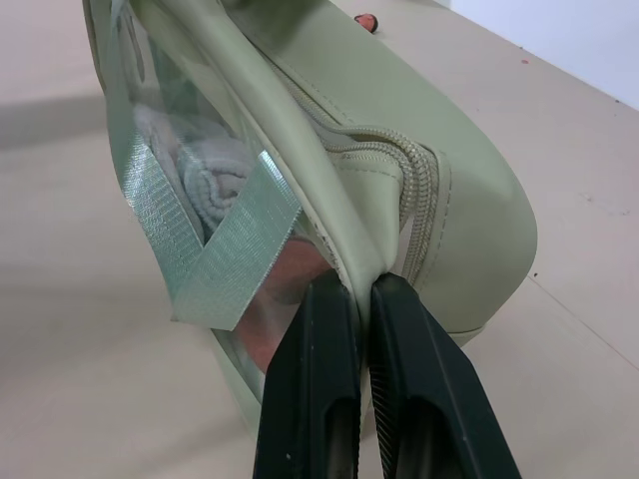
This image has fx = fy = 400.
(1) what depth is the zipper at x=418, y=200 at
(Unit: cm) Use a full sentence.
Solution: In camera coordinates, the zipper at x=418, y=200 has a depth of 10.1 cm.
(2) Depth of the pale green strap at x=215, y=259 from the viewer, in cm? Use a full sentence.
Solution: From the viewpoint of this photo, the pale green strap at x=215, y=259 is 12.2 cm away.
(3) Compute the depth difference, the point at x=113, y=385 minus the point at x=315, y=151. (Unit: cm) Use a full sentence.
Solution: From the camera, the point at x=113, y=385 is more distant than the point at x=315, y=151 by 10.7 cm.
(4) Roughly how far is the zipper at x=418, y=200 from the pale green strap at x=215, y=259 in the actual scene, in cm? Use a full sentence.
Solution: distance from the zipper at x=418, y=200 to the pale green strap at x=215, y=259 is roughly 6.3 cm
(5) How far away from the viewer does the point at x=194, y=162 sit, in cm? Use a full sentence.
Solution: The distance from the camera to the point at x=194, y=162 is 17.2 cm.
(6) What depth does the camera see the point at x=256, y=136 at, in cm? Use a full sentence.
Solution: From where the picture was taken, the point at x=256, y=136 is about 9.3 cm away.
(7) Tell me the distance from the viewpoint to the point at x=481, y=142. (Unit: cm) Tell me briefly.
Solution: The camera depth at the point at x=481, y=142 is 12.7 cm.
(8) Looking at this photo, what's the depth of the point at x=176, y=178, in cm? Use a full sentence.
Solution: The estimated depth of the point at x=176, y=178 from the camera is 17.6 cm.
